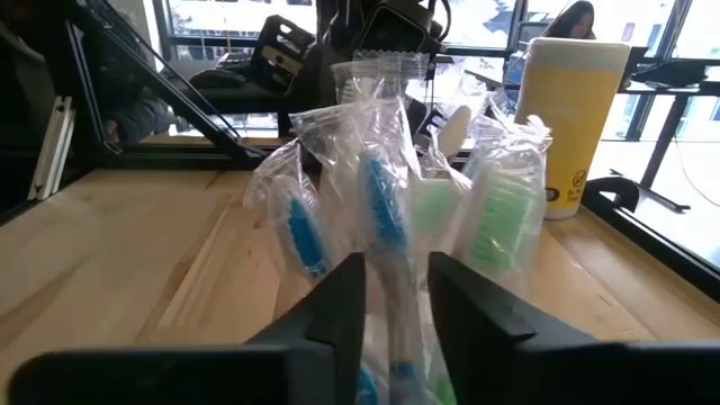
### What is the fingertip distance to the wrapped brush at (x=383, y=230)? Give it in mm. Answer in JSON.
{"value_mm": 17}

